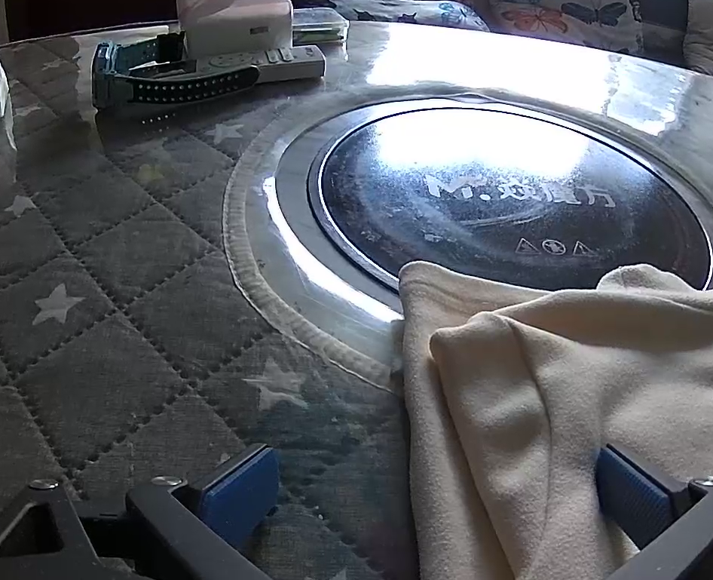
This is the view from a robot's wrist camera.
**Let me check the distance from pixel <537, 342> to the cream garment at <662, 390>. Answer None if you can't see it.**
4.7 centimeters

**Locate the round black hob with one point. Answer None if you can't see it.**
<510, 208>

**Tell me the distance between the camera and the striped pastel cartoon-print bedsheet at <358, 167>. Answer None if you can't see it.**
None

